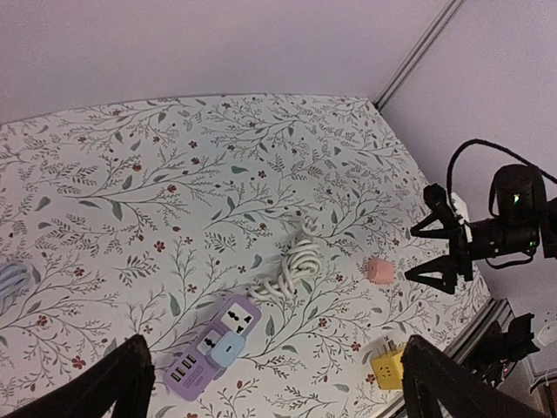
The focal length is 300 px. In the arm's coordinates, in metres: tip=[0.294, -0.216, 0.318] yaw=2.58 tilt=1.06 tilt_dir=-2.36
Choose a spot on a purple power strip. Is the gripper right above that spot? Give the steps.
Purple power strip: at (190, 374)
Spot straight below the gripper: (190, 368)
Error right in the image: about -0.001 m
Error up in the image: about -0.008 m
Image right, in the arm's axes = (cos(yaw), sin(yaw)) = (cos(2.58), sin(2.58)) = (-0.846, 0.533)
Image up, in the arm's axes = (-sin(yaw), cos(yaw)) = (-0.533, -0.846)
Move = error right * image right + error up * image up = -0.001 * (-0.846, 0.533) + (-0.008) * (-0.533, -0.846) = (0.005, 0.006) m
New position = tip + move = (0.294, -0.216) + (0.005, 0.006) = (0.299, -0.210) m
Length of the move = sqrt(0.005^2 + 0.006^2) = 0.008 m
Lined up (within 0.02 m)? 0.008 < 0.02, so yes
